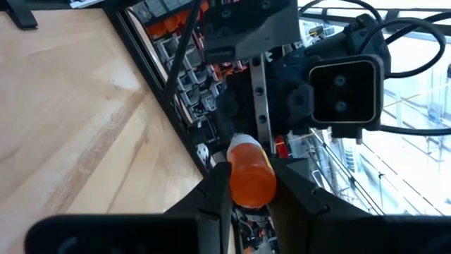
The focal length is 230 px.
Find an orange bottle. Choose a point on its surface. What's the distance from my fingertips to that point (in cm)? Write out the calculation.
Where the fingertips would meet: pixel (249, 166), depth ~ 10.9 cm
Orange bottle: pixel (251, 175), depth ~ 8.4 cm
Ahead = object depth - fingertip depth = 8.4 - 10.9 = -2.5 cm
Right of the fingertips ~ -0.1 cm
Down from the fingertips ~ -0.1 cm
Distance = sqrt(ahead**2 + right**2 + down**2) = sqrt((-2.5)**2 + (-0.1)**2 + (-0.1)**2) = 2.5 cm
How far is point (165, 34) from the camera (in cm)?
218.3
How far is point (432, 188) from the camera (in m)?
3.107
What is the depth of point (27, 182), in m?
0.200
